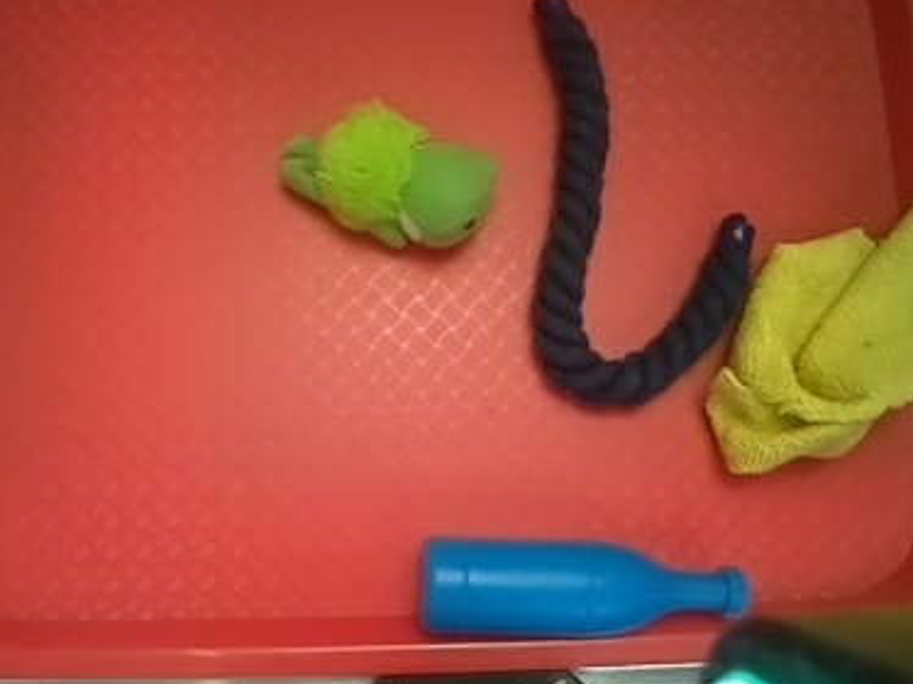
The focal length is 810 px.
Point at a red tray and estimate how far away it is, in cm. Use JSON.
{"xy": [111, 448], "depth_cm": 29.1}
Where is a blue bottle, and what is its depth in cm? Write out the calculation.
Pixel: (570, 587)
Endpoints: (423, 589), (750, 589)
Span in pixels = 750 - 423 = 327 px
Physical span: about 11.3 cm
Depth = focal length * physical span / span in pixels = 810 * 11.3 / 327 = 28.0 cm
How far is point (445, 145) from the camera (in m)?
0.266
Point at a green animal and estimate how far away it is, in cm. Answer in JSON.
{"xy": [394, 179], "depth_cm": 26.1}
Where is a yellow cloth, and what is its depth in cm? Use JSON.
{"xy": [845, 331], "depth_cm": 27.9}
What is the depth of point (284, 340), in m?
0.294
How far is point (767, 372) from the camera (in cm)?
28.0
